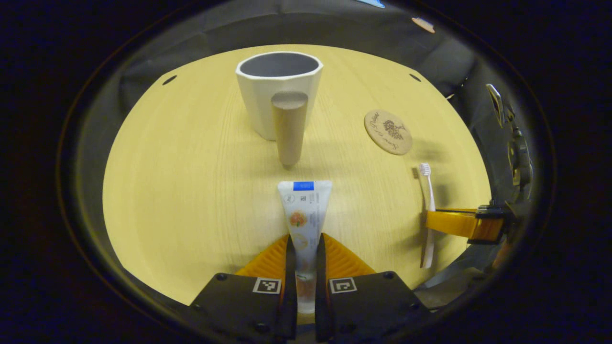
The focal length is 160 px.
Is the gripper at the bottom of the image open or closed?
The gripper is closed around a tube.
What is the depth value of the brown handle @ (289, 129) in cm?
9.9 centimeters
What depth would a depth sensor at the camera report for the round light wooden desktop @ (191, 191) in cm?
14.9 centimeters
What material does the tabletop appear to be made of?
The tabletop appears to be made of light-coloured wood or a wood-effect laminate.
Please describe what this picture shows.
A wide-angle view shows a gripper holding a tube above a pale table on which a mug, a round coaster and a toothbrush can be seen, with another orange-tipped gripper at the right.
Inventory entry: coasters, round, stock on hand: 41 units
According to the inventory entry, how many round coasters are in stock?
41 units
